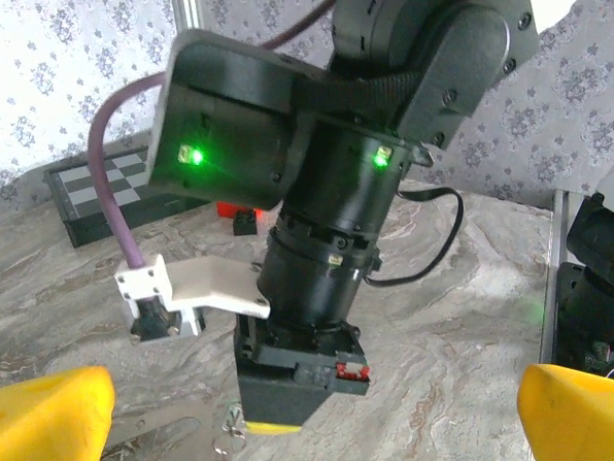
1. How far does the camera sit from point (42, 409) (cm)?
Around 7.2 cm
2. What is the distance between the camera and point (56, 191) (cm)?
Around 57.7 cm
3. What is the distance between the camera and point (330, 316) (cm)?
Around 21.7 cm
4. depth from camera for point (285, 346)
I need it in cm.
Around 19.4 cm
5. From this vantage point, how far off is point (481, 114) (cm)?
Around 65.8 cm
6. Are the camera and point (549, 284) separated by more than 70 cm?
No
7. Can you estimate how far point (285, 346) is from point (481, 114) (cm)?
Around 60.2 cm
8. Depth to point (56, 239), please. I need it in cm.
Around 54.8 cm
